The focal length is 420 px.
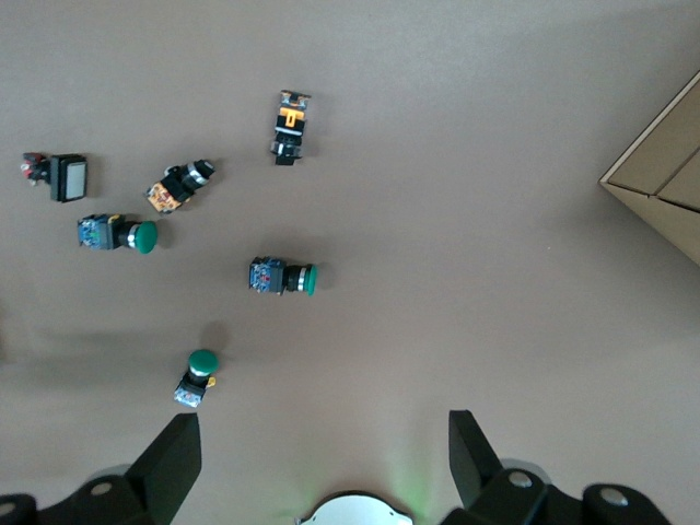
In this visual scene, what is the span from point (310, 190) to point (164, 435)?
15.30 inches

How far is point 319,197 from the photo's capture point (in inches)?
19.56

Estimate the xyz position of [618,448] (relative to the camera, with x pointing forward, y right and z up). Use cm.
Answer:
(64.3, 40.8, -28.3)

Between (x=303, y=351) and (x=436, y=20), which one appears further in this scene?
(x=303, y=351)

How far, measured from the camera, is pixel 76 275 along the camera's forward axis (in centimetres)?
53.0

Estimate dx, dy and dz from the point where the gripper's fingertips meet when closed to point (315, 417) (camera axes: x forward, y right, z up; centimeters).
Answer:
(45.3, -4.3, -16.4)

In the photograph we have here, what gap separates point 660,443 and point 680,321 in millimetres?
214

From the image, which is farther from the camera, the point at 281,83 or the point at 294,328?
the point at 294,328

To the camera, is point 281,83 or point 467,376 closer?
point 281,83

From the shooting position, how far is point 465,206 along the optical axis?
502 mm

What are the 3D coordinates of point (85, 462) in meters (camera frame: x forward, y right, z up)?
(0.646, -0.411, -0.305)

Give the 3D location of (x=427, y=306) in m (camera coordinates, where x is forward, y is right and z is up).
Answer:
(0.551, 0.097, -0.055)

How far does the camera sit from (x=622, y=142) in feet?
1.561

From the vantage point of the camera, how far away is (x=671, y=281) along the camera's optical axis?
0.541m

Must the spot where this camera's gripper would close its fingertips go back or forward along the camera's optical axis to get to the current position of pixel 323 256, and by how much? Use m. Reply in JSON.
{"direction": "forward", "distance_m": 0.360}

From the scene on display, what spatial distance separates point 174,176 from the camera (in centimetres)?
46.1

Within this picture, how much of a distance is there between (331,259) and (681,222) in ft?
1.193

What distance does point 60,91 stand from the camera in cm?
45.1

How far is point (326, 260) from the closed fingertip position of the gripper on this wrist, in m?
0.369

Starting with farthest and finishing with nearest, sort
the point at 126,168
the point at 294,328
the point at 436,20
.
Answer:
1. the point at 294,328
2. the point at 126,168
3. the point at 436,20

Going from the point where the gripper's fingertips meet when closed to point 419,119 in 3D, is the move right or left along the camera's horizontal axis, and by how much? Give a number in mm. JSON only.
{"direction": "right", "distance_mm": 84}

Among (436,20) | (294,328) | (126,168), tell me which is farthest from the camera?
(294,328)

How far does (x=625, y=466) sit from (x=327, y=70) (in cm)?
72.2

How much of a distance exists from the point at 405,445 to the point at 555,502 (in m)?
0.581

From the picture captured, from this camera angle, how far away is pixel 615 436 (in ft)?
2.082

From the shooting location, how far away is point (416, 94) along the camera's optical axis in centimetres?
45.6

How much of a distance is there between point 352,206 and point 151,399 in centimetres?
40.4
